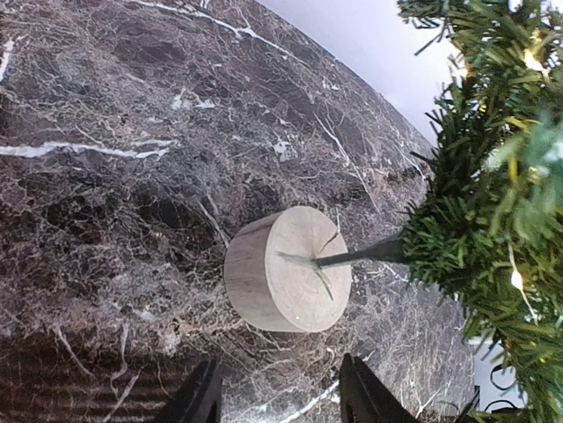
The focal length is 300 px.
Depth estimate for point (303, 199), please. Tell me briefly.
12.0 inches or so.
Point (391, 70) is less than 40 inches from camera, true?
yes
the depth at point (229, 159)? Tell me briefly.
Estimated at 10.0 inches.
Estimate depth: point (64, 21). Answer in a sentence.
That's 6.8 inches.
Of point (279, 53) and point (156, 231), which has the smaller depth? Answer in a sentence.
Point (156, 231) is closer to the camera.
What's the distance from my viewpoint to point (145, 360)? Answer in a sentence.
I'd estimate 6.5 inches.
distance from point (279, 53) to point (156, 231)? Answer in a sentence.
My estimate is 11.2 inches.
